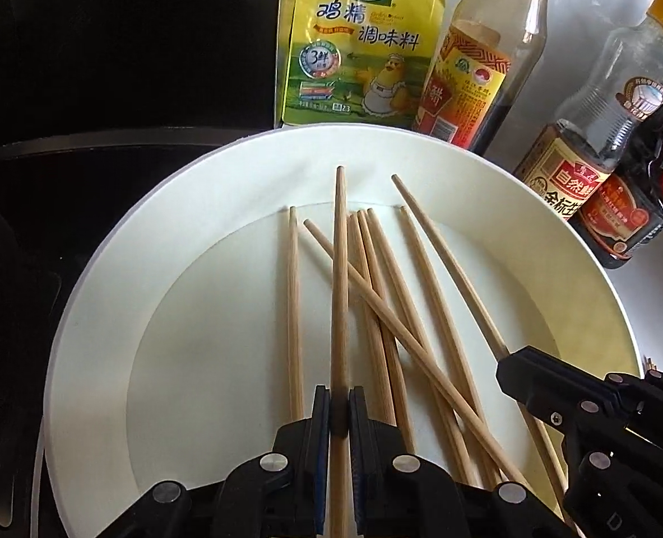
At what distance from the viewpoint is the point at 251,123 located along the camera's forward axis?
273 millimetres

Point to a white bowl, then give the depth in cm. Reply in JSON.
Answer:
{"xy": [103, 294], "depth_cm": 12.7}

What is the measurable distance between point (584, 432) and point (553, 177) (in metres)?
0.206

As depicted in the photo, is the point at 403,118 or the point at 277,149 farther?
the point at 403,118

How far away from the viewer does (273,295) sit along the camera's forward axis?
0.184m

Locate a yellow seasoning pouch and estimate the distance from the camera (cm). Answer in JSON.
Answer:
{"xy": [361, 48], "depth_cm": 25.4}

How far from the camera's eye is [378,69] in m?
0.264

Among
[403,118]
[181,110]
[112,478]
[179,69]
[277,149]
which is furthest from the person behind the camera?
[403,118]

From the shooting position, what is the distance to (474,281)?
8.16 inches

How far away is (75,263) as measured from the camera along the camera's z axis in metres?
0.203

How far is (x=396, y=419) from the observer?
155mm

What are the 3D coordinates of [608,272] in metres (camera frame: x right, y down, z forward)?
(0.287, -0.006, 0.274)

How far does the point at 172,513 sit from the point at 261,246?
0.159 meters

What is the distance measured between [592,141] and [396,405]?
22.7cm

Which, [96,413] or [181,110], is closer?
[96,413]

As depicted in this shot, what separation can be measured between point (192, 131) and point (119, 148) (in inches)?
3.13

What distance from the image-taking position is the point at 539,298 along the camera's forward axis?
7.92 inches

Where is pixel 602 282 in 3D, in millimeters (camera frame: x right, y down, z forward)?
(159, 3, 156)

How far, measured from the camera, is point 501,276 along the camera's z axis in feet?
0.697
